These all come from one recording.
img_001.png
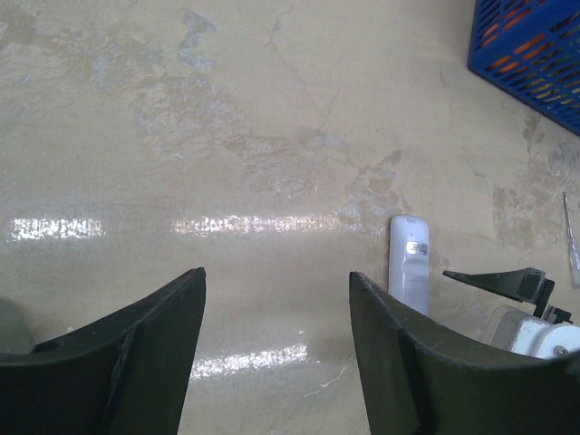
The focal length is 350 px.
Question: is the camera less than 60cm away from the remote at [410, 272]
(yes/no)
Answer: Yes

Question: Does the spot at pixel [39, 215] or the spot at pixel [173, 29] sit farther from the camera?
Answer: The spot at pixel [173, 29]

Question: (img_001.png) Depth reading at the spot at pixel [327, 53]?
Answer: 38.3cm

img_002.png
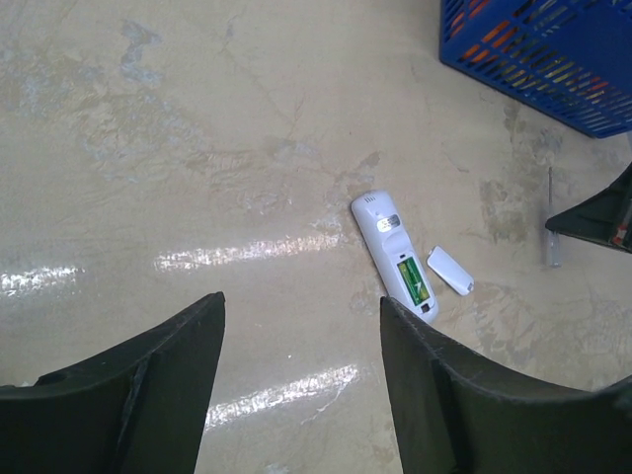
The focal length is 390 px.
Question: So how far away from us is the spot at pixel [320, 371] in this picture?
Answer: 34.1cm

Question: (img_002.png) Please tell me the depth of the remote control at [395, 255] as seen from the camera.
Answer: 37.5cm

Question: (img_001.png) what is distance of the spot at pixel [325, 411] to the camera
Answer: 32.6cm

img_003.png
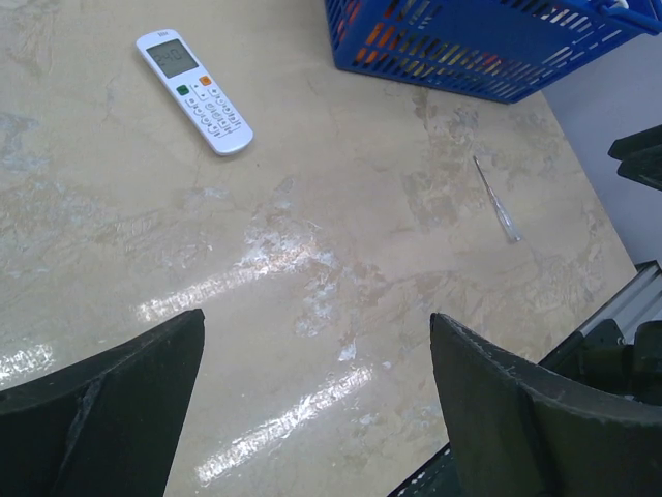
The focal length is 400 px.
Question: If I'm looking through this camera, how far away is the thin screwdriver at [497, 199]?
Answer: 57.8cm

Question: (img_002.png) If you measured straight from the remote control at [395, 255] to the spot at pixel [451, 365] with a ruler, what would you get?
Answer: 29.7cm

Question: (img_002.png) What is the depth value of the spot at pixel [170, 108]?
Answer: 32.9cm

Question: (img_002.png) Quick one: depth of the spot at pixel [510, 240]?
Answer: 47.8cm

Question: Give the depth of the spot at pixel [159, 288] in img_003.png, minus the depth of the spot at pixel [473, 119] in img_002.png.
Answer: -13.5cm

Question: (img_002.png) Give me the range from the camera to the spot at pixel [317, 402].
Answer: 33.5cm

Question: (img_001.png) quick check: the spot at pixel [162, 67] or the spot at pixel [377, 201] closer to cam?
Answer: The spot at pixel [162, 67]

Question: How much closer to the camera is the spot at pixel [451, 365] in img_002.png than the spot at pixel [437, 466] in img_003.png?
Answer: 33.9cm

